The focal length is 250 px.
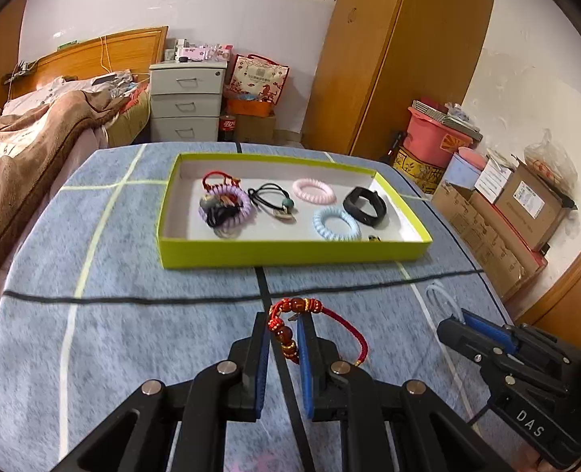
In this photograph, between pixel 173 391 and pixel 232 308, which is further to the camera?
pixel 232 308

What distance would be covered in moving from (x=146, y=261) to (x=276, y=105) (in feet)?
5.182

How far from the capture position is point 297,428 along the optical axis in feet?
0.381

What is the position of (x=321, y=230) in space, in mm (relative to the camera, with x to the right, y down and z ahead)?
(32, -6, 250)

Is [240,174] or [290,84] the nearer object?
[240,174]

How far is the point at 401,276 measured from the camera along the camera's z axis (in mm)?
238

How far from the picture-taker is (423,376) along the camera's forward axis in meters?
0.157

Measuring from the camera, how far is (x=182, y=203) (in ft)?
0.793

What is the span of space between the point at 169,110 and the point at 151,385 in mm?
1352

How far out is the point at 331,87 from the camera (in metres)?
1.250

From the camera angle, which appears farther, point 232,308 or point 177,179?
point 177,179

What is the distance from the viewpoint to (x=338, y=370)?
2.87 inches

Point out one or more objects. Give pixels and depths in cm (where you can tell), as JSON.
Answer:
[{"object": "limp red beaded bracelet", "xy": [286, 333]}, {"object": "blue bedspread", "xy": [125, 341], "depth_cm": 12.7}]

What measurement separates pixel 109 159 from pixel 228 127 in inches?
47.49

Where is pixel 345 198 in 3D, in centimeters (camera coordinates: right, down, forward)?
(6.7, -4.5, 29.3)

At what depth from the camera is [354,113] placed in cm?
102.4

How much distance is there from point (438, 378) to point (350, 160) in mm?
377

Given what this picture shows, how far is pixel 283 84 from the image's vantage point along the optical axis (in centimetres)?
137.6
